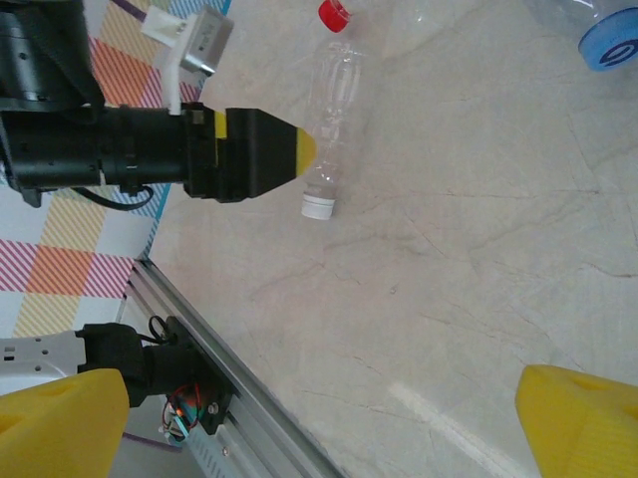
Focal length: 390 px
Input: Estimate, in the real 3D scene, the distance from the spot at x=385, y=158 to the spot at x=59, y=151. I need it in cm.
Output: 25.8 cm
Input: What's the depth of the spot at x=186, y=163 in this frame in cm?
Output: 26.0 cm
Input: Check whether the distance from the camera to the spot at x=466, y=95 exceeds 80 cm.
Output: no
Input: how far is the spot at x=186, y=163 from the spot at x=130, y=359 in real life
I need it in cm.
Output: 29.1 cm
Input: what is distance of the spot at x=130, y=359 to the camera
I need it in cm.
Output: 44.4 cm
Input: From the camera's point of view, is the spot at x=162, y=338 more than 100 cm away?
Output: no
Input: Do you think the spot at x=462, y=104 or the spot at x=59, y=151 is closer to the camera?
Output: the spot at x=59, y=151
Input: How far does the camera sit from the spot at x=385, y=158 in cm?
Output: 36.7 cm
